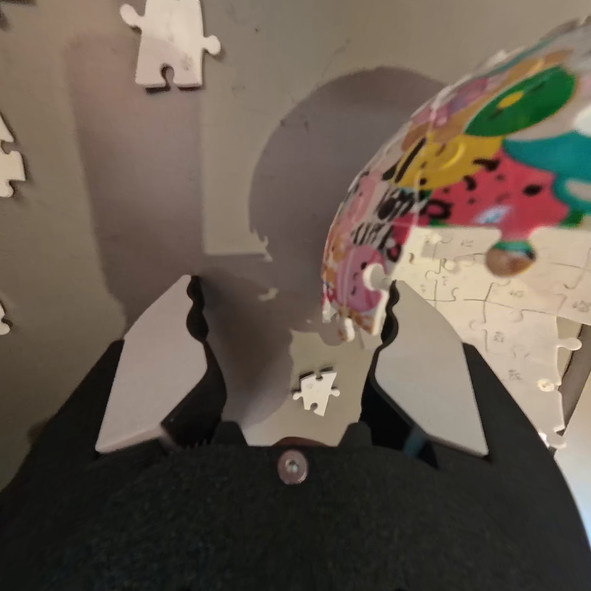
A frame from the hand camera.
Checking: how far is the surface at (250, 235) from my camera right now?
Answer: 5.2 inches
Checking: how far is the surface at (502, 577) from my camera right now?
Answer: 1.5 inches
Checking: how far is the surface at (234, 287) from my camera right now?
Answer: 5.6 inches
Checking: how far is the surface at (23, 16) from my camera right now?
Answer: 3.6 inches
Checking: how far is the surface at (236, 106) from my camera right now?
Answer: 4.3 inches
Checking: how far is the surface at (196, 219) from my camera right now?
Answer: 5.0 inches
